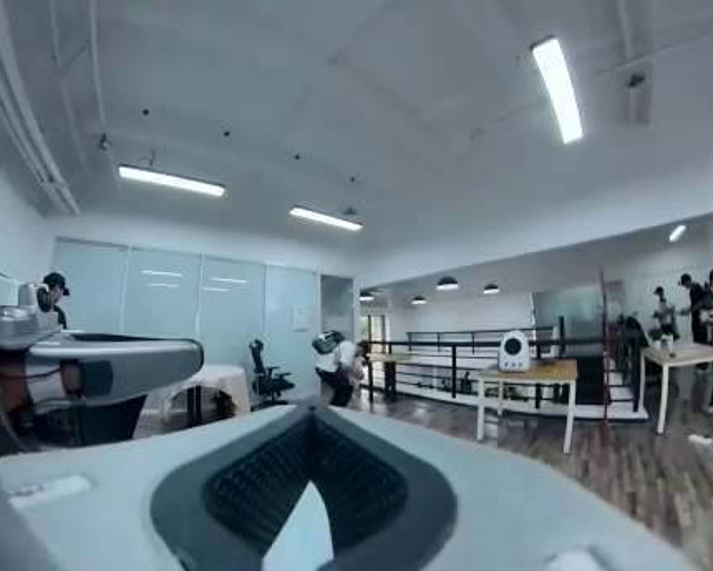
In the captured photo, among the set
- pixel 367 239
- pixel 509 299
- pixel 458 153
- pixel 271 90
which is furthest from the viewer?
pixel 509 299

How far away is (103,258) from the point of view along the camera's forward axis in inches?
88.19

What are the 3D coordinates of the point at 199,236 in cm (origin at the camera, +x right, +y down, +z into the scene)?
(-227.3, -72.4, 317.1)

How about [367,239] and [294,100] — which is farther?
[367,239]

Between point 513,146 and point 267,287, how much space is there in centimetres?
421.2

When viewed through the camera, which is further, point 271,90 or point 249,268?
point 249,268

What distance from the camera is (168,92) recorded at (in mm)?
1766

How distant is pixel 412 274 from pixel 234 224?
10.209 ft

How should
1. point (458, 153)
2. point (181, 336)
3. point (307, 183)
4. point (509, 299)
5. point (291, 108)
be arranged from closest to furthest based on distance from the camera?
point (291, 108)
point (181, 336)
point (458, 153)
point (307, 183)
point (509, 299)

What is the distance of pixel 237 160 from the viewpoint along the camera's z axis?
3018mm

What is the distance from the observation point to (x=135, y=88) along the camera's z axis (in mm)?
1567

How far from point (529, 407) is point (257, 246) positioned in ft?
15.089

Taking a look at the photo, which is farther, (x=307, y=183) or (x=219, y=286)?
(x=307, y=183)

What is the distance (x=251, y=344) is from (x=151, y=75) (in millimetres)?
3435

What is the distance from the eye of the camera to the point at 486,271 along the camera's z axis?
233.41 inches

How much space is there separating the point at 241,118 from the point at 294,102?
0.673 meters

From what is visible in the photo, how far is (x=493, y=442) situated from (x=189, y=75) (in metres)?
4.851

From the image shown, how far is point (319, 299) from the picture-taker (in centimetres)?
445.2

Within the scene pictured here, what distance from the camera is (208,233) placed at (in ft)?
10.689

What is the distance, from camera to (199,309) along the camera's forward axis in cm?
307.4

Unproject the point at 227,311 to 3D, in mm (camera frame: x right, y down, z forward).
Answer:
(-1875, 389, 3350)

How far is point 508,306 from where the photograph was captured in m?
6.792

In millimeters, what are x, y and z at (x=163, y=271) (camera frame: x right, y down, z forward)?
(-2611, -189, 2789)
